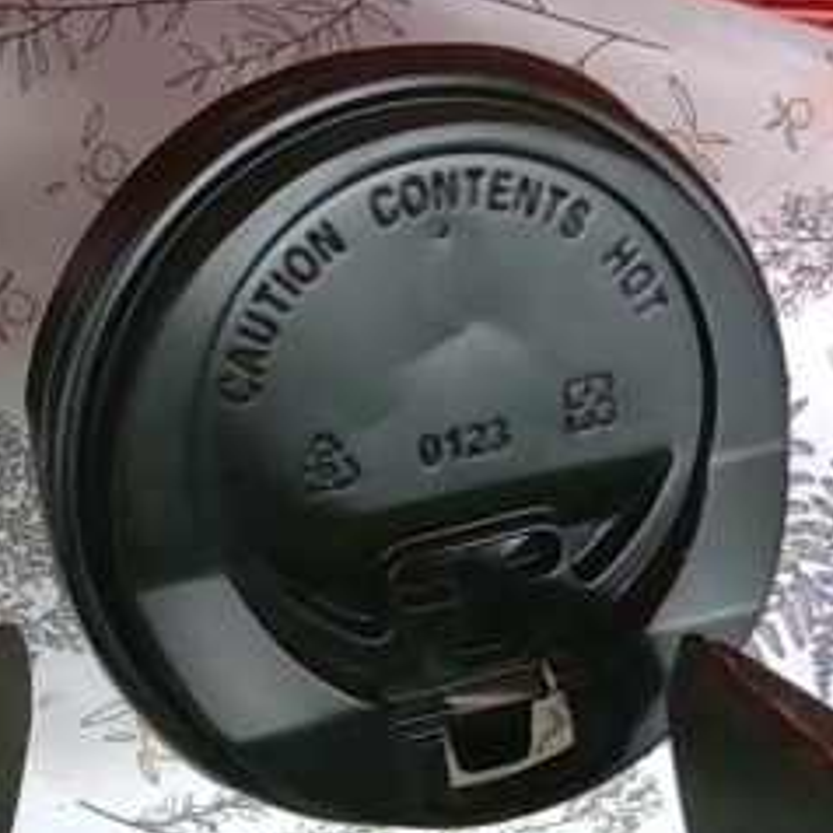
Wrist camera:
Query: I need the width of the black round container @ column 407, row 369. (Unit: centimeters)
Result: 8
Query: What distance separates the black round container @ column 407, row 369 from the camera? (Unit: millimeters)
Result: 142
